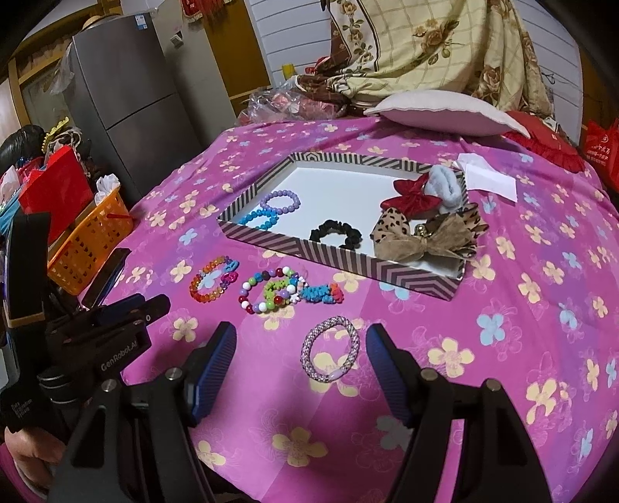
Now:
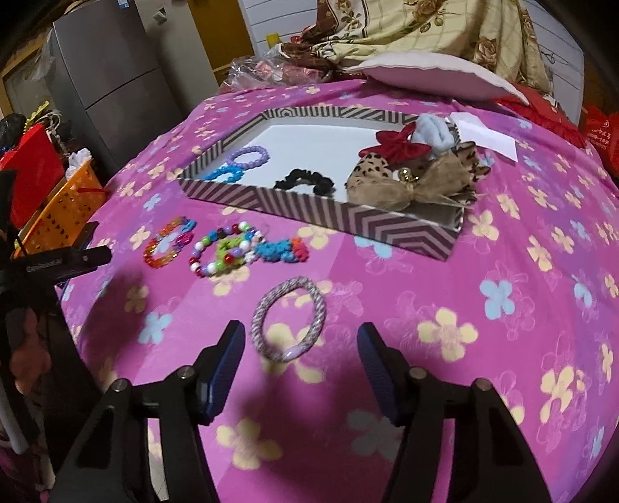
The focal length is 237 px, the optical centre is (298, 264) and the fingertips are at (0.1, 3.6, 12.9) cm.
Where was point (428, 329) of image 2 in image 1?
[435, 354]
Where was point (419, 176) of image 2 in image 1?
[432, 232]
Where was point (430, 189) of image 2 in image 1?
[440, 244]
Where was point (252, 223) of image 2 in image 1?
[294, 269]
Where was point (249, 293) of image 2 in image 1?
[296, 329]
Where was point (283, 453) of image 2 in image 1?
[328, 451]
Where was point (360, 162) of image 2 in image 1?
[383, 216]
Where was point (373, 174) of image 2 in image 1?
[394, 229]
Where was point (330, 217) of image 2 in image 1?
[361, 267]
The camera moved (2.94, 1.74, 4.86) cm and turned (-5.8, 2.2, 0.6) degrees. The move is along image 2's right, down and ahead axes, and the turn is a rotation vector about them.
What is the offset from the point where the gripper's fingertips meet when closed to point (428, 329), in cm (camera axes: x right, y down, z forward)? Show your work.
Same point in image 1: (435, 354)
Lens distortion: too large to triangulate
Depth ≈ 14.1 cm
Right of the camera ≈ 8.9 cm
Down from the camera ≈ 4.4 cm
Offset = (right, down, depth) − fingertips = (8.9, 4.4, 14.1) − (0.1, 3.6, 12.9) = (8.8, 0.8, 1.2) cm
Would closing now pinch that exact spot? no
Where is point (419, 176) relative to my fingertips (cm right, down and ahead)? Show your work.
Same point in image 1: (432, 232)
Lens distortion: too large to triangulate
Depth ≈ 17.9 cm
Right of the camera ≈ 10.6 cm
Down from the camera ≈ -7.8 cm
Offset = (right, down, depth) − fingertips = (10.6, -7.8, 17.9) − (0.1, 3.6, 12.9) = (10.5, -11.4, 5.0) cm
Would closing now pinch that exact spot? no
